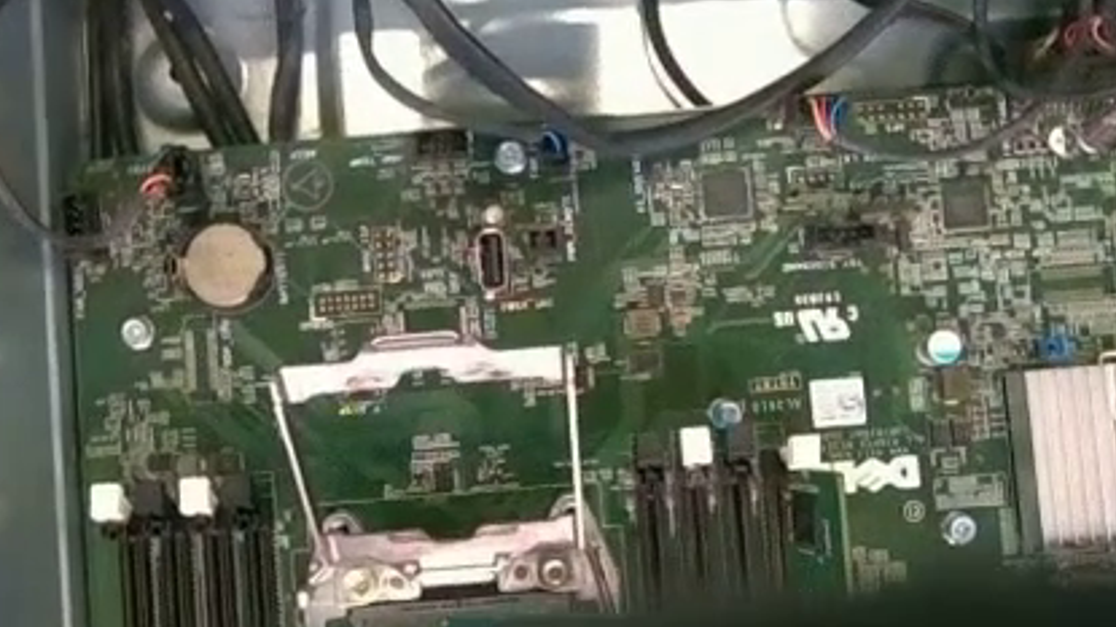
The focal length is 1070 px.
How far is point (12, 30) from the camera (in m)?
0.24
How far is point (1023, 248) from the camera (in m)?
0.26
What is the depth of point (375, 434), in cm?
25.9
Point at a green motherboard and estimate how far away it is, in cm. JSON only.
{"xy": [412, 386], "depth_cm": 25.9}
